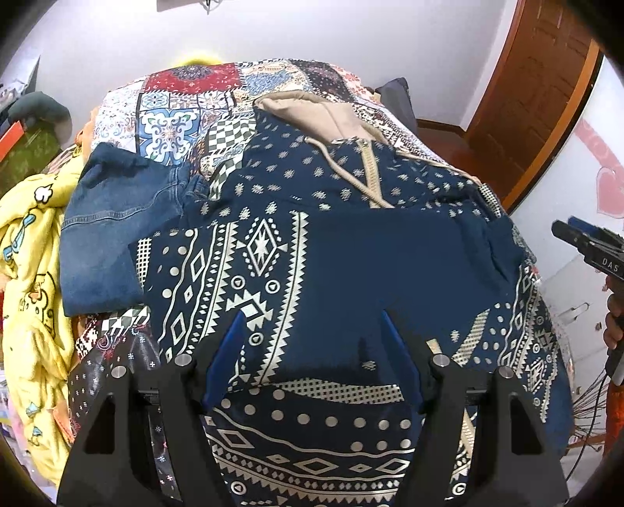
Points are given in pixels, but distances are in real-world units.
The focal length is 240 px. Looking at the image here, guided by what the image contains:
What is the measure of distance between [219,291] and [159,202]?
0.189 meters

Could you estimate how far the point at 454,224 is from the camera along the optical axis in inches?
10.06

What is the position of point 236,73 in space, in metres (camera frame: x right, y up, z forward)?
(-0.194, 0.449, 0.461)

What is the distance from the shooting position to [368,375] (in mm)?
159

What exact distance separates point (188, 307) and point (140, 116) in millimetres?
406

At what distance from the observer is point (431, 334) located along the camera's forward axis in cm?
17.9

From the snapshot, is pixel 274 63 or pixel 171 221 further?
pixel 274 63

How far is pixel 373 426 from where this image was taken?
13.2cm

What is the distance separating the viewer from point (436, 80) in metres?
1.249

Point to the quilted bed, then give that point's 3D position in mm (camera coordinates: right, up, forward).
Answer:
(187,101), at (-260, 310, 377)

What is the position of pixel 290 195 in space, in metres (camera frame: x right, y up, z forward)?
(-0.021, 0.052, 0.221)

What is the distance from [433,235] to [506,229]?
11.9 cm

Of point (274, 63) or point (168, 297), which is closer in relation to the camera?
point (168, 297)

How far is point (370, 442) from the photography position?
12.4 centimetres

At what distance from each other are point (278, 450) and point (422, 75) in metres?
1.914

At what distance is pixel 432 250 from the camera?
0.228m

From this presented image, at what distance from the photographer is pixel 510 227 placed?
0.765 ft
